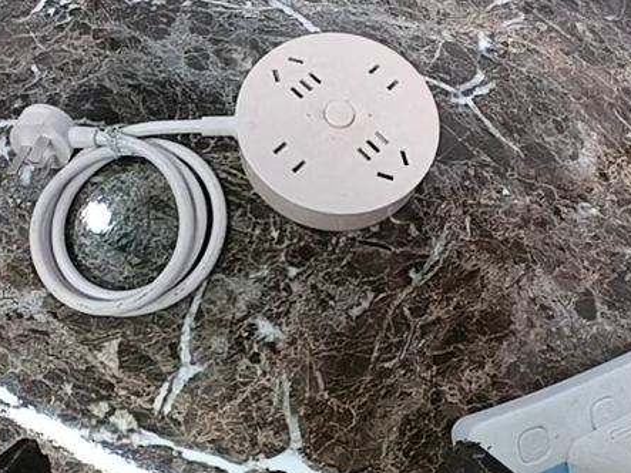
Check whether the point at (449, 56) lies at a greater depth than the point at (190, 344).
yep
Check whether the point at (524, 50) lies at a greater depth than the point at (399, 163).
yep
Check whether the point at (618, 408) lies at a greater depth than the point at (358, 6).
nope
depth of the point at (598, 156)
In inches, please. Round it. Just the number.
11
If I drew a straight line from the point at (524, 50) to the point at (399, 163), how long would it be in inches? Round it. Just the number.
6
